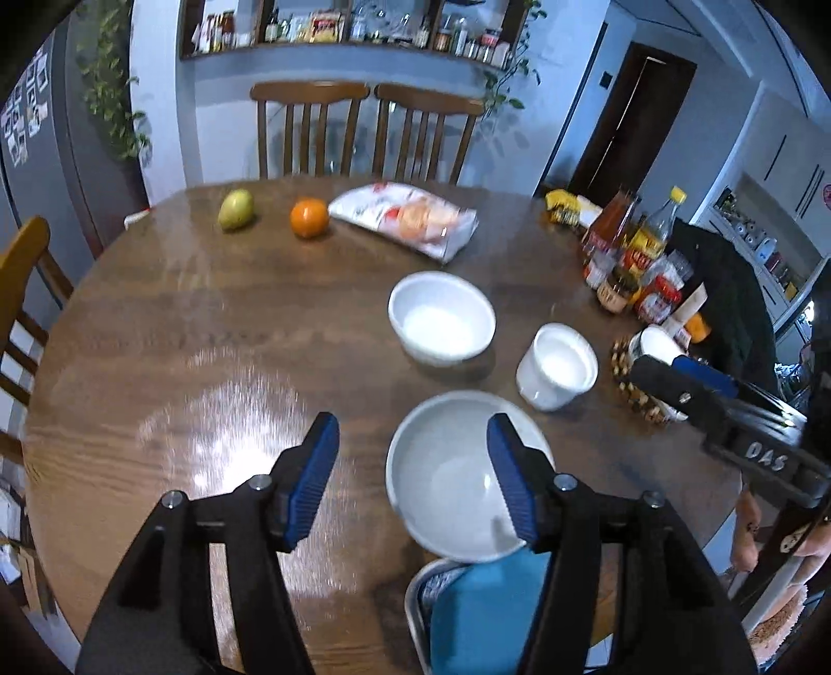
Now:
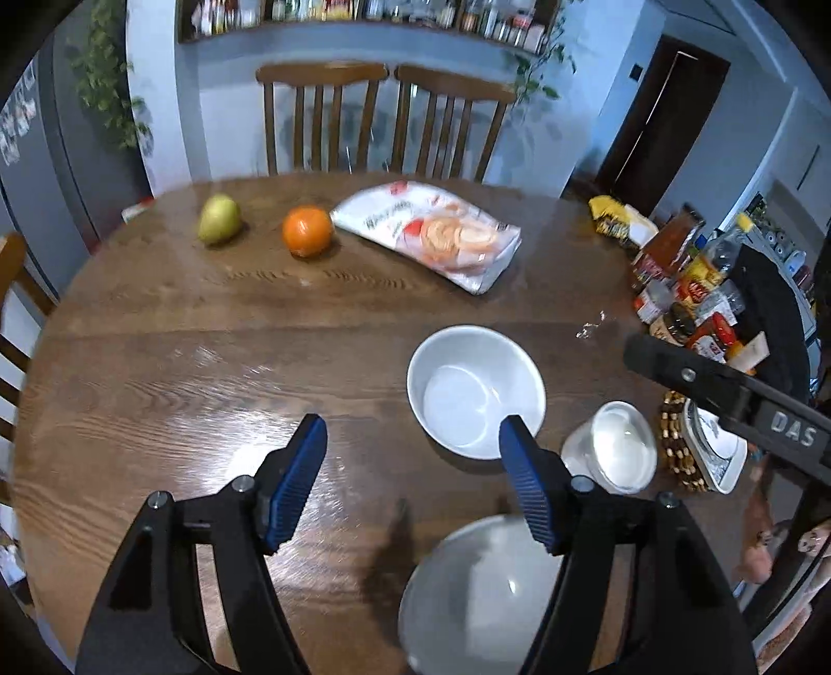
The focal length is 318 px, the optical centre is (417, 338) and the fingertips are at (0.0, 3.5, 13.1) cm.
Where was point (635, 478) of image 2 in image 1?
[580, 382]
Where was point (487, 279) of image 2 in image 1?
[450, 249]
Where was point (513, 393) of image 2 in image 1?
[471, 323]
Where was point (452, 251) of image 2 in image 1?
[422, 227]
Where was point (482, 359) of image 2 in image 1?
[445, 300]
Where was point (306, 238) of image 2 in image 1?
[309, 222]
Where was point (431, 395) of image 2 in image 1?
[406, 324]
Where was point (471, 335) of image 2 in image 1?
[437, 283]
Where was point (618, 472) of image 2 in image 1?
[562, 374]
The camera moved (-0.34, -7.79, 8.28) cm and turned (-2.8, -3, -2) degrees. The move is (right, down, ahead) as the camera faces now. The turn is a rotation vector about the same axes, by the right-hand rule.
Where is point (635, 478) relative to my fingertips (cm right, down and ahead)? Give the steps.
Match in image 1: (580, 382)
Lens distortion: too large to triangulate
Estimated depth ≈ 20.6 cm
Right of the camera ≈ 18.8 cm
Down from the camera ≈ 12.1 cm
Offset = (right, down, depth) - fingertips = (18.8, 12.1, 20.6) - (0.0, 3.5, 13.1) = (18.8, 8.6, 7.5) cm
Between the fingers? no
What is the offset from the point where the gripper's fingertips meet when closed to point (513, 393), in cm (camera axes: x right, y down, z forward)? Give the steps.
Match in image 1: (471, 323)
Lens distortion: small
Without the rotation = (471, 323) rotated by (2.8, 3, 2) degrees = (489, 309)
Disparity in y = 309 - 393 = -84 px
Pixels from centre = 309 - 338 = -29 px
Depth = (focal length · move down - pixels from centre · move ahead) / disparity = (318 · (-7.79) - (-29) · 8.28) / (-84) = (-2477.22 - (-240.12)) / (-84) = -2237.1 / (-84) = 26.6 cm
Right of the camera ≈ 8.5 cm
Down from the camera ≈ 4.8 cm
Offset = (right, down, depth) - fingertips = (8.5, 4.8, 26.6) - (0.0, 3.5, 13.1) = (8.5, 1.3, 13.5) cm
Between the fingers? no
